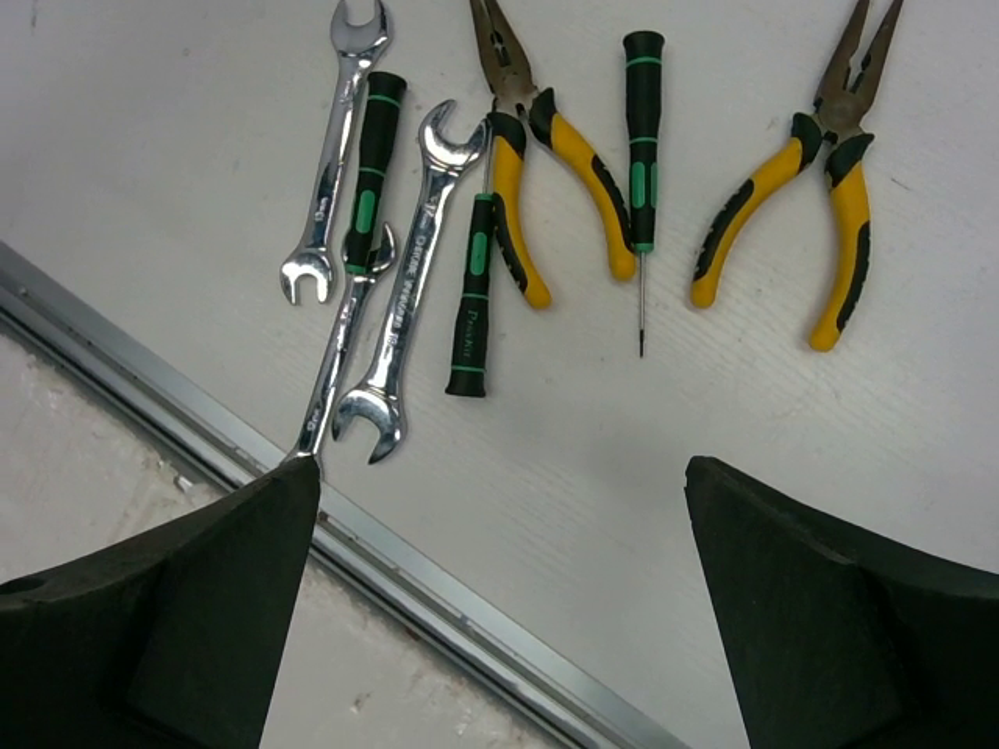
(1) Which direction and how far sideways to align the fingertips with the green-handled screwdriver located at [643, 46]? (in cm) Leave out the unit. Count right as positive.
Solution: +6.5
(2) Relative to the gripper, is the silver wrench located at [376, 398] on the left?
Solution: Yes
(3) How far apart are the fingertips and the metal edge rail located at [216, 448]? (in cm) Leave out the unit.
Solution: 24.2
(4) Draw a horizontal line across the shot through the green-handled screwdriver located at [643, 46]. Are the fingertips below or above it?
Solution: Below
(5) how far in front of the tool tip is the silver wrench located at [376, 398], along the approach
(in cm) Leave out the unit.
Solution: 11.8
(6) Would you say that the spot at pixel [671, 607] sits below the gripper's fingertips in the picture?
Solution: Yes
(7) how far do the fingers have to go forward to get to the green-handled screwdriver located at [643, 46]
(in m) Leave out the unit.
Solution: 0.213
